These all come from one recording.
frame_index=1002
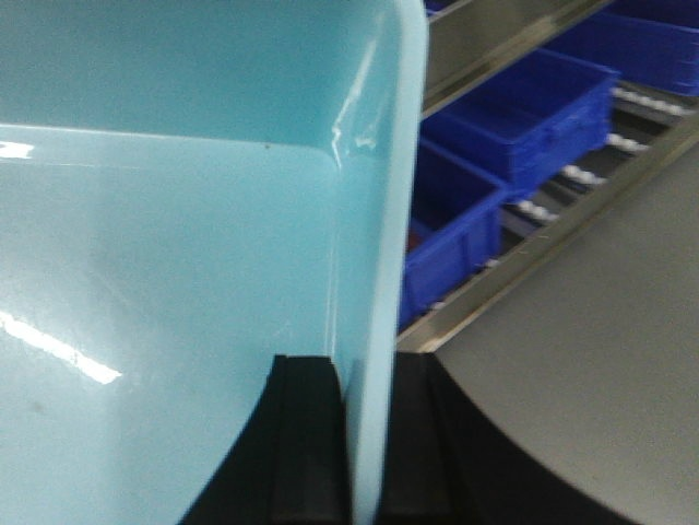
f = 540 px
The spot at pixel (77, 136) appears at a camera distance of 187 millimeters.
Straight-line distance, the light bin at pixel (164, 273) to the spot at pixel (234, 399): 46 millimeters.
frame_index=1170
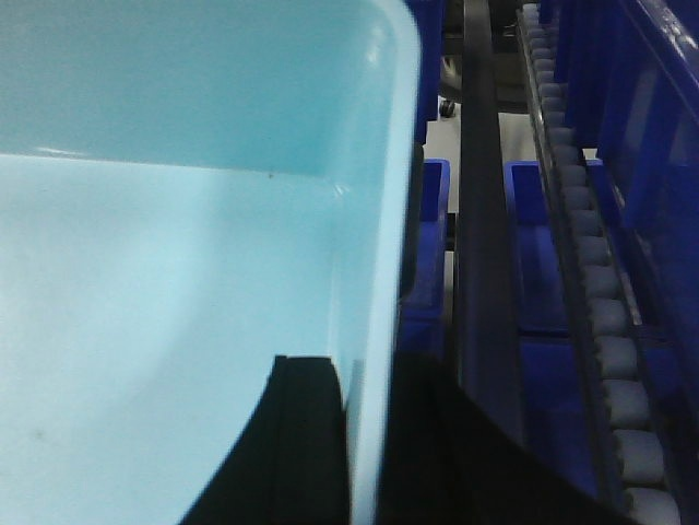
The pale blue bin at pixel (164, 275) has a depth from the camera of 211 millimeters.
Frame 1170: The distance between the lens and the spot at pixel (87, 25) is 172 millimeters.
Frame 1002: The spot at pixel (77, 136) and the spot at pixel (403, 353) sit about 145 millimeters from each other.
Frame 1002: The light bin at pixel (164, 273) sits 177 millimeters from the camera.
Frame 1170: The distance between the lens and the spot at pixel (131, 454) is 179 millimeters.
